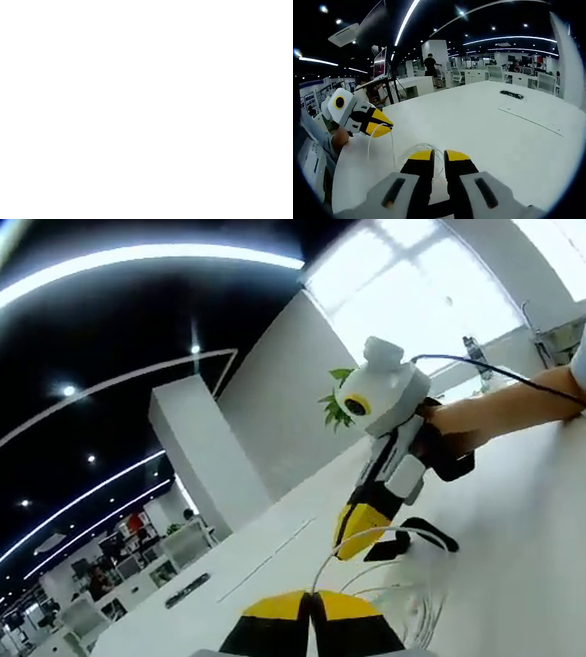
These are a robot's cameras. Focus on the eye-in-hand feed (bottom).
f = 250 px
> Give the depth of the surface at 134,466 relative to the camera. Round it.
Around 4.3 m
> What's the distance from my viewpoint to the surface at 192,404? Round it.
Around 3.0 m
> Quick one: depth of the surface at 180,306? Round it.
Around 2.2 m
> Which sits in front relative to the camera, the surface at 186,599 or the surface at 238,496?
The surface at 186,599
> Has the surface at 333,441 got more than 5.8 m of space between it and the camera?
Nope
